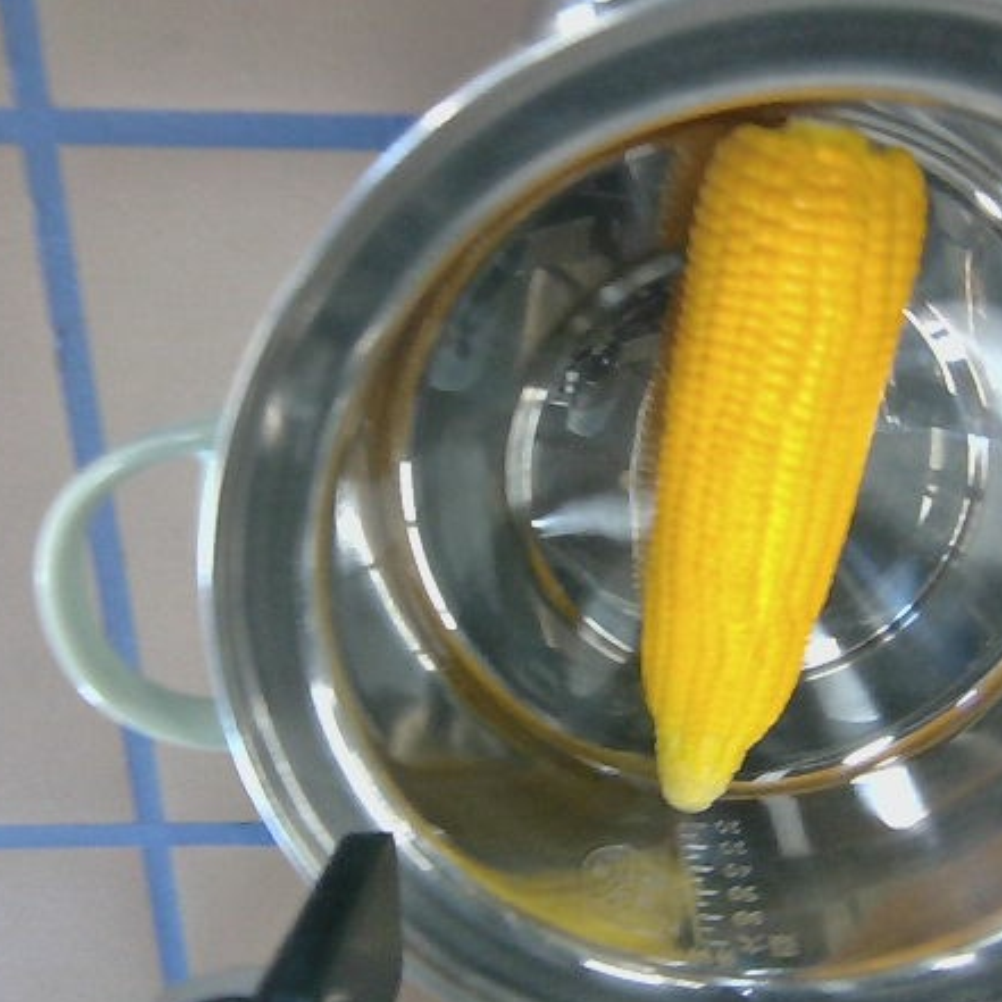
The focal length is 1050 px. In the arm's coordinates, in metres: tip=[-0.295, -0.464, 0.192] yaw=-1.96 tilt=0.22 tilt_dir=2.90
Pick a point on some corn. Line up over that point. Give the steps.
Corn: pixel (807, 237)
Where the gripper would land: (663, 568)
Error right in the image: about 0.029 m
Error up in the image: about 0.083 m
Image right, in the arm's axes = (cos(yaw), sin(yaw)) = (cos(-1.96), sin(-1.96)) = (-0.379, -0.925)
Image up, in the arm's axes = (-sin(yaw), cos(yaw)) = (0.925, -0.379)
Move = error right * image right + error up * image up = 0.029 * (-0.379, -0.925) + 0.083 * (0.925, -0.379) = (0.066, -0.058) m
Target = tip + move = (-0.295, -0.464) + (0.066, -0.058) = (-0.229, -0.522) m
Length of the move = sqrt(0.066^2 + (-0.058)^2) = 0.088 m
Lined up before moving (within 0.02 m)? 0.088 >= 0.02, so no
